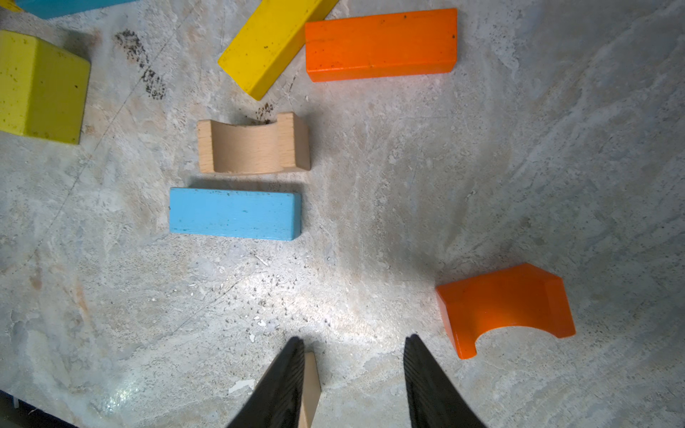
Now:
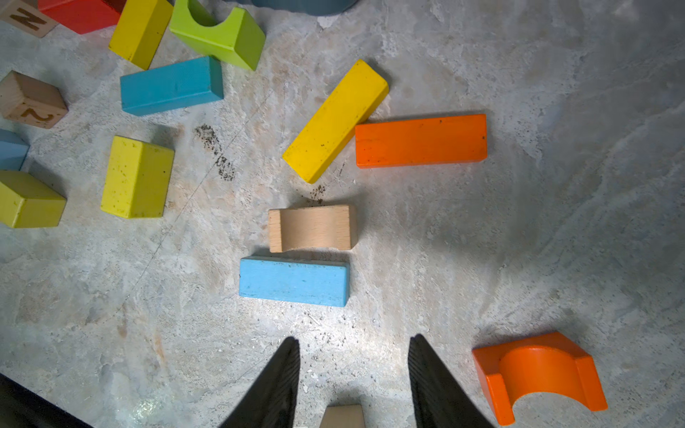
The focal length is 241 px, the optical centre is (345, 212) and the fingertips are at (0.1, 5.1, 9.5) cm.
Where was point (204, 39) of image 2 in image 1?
out of view
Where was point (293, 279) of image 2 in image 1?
[232, 210]
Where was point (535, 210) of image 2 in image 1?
[508, 129]
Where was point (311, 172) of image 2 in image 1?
[253, 81]
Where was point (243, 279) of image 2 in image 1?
[173, 211]
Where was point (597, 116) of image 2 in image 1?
[581, 18]
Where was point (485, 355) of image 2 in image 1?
[449, 292]
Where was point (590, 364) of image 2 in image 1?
[561, 292]
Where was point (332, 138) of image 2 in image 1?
[277, 38]
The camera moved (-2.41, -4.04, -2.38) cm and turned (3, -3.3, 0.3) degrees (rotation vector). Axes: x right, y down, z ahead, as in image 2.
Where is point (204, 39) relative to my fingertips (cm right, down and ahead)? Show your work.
Match in image 1: out of view, so can't triangulate
Depth ≈ 18.3 cm
Right of the camera ≈ -10.8 cm
Down from the camera ≈ -12.3 cm
Offset = (right, down, depth) − fingertips = (-10.8, -12.3, 18.3) − (0.1, 5.1, 9.5) = (-10.9, -17.4, 8.8) cm
Would closing now pinch that exact spot? no
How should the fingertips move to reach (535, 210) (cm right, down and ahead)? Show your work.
Match in image 1: (508, 129)
Lens distortion: small
Without the rotation = (508, 129) rotated by (-3, 3.3, -0.3) degrees = (526, 139)
Parallax in y = 139 − 210 = -71 px
Pixels from centre = 139 − 212 = -73 px
Depth = (focal length × move down − pixels from centre × move ahead) ÷ parallax = (241 × (-4.04) − (-73) × (-2.38)) ÷ (-71) = (-973.64 − 173.74) ÷ (-71) = -1147.38 ÷ (-71) = 16.2 cm
Right of the camera = (x − centre x) × depth ÷ focal length = (535 − 345) × 16.2 ÷ 241 = 12.8 cm
Down from the camera = (y − centre y) × depth ÷ focal length = (210 − 212) × 16.2 ÷ 241 = -0.1 cm
Offset = (right, down, depth) − fingertips = (12.8, -0.1, 16.2) − (0.1, 5.1, 9.5) = (12.7, -5.2, 6.7) cm
Would closing now pinch that exact spot? no
